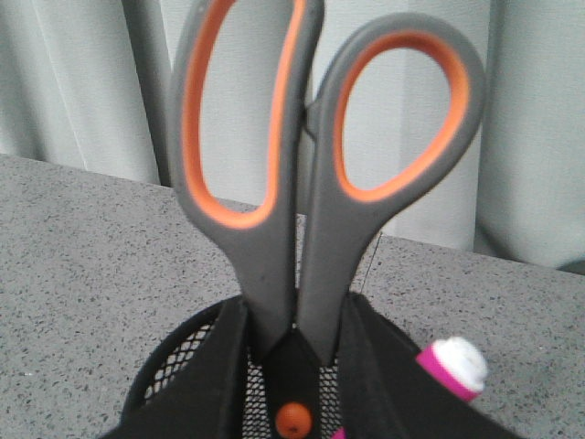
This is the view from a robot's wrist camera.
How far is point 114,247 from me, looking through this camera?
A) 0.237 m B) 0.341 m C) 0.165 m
B
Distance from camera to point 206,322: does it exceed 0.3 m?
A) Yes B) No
B
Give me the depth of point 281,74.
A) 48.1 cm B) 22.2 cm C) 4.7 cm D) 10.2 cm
D
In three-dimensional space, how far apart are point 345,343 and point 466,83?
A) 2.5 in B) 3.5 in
A
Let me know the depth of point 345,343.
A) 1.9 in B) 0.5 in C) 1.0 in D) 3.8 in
D
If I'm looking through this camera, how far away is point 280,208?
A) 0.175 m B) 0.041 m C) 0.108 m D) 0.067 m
C
